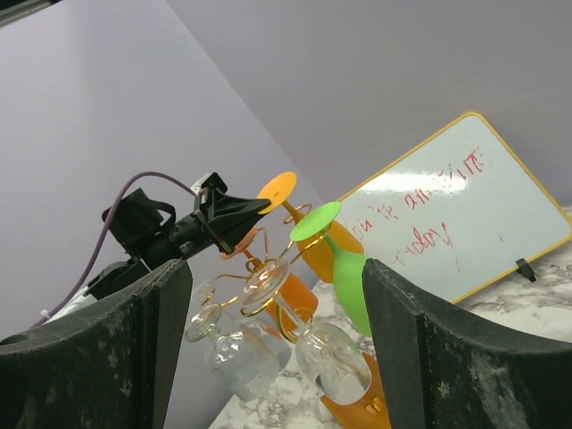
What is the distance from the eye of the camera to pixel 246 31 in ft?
2.90

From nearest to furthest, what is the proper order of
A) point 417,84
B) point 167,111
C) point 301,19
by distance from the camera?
point 417,84
point 301,19
point 167,111

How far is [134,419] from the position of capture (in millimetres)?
96

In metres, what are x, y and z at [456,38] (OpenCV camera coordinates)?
(0.284, -0.295, 0.615)

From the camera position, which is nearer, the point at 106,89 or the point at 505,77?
the point at 505,77

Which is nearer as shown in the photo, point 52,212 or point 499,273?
point 499,273

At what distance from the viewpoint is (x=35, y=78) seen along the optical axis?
2.610 feet

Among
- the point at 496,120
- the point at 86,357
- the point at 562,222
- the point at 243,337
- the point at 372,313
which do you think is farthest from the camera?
the point at 496,120

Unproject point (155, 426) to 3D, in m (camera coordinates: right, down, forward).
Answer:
(-0.039, 0.064, 0.109)

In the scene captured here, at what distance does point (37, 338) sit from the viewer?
0.07 m

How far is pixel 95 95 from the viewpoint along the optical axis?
85.5cm

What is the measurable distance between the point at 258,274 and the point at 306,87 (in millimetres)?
617

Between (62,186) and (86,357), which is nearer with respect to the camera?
(86,357)

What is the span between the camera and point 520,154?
68.0 centimetres

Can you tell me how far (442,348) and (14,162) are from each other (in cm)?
91.0

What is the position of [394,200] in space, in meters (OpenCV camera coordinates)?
(0.209, -0.026, 0.711)

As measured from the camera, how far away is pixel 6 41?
77.7 centimetres

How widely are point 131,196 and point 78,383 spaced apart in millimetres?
478

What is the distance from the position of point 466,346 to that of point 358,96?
81.6 centimetres

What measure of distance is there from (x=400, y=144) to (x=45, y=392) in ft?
2.79

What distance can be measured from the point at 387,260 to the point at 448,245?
0.370 feet

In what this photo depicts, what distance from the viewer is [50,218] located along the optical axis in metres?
0.77

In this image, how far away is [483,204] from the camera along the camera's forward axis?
2.136ft
